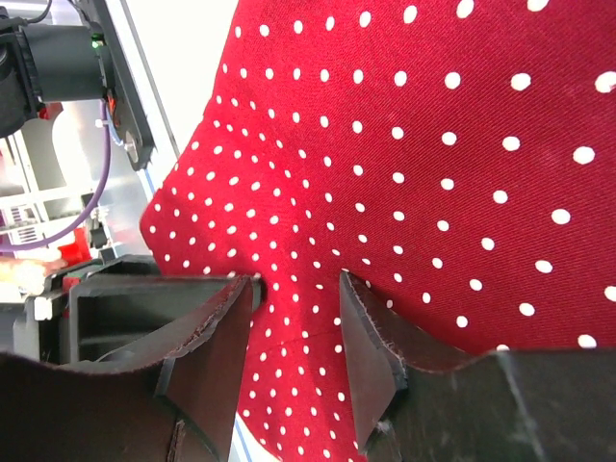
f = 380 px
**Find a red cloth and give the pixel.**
403,143

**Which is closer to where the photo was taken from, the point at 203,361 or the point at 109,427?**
The point at 109,427

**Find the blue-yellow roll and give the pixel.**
Not in this picture

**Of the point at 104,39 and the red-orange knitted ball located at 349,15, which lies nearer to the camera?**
Red-orange knitted ball not visible

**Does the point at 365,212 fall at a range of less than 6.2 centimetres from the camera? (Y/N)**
N

